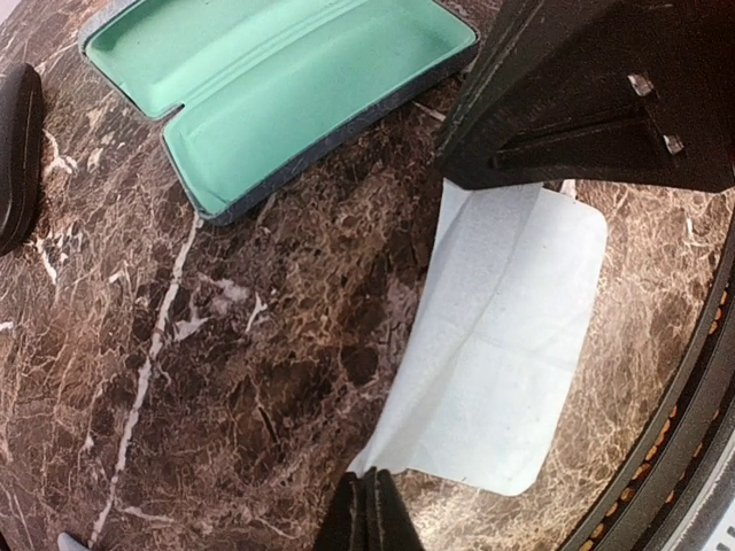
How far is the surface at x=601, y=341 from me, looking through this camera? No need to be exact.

It's roughly 0.15m from the lens.

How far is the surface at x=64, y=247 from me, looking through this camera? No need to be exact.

It's roughly 0.19m from the lens.

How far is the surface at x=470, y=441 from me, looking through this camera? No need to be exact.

It's roughly 0.15m from the lens.

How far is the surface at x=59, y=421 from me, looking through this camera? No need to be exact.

It's roughly 0.17m from the lens.

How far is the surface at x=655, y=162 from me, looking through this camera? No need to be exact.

It's roughly 0.07m from the lens.

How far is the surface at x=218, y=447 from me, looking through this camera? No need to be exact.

It's roughly 0.16m from the lens.

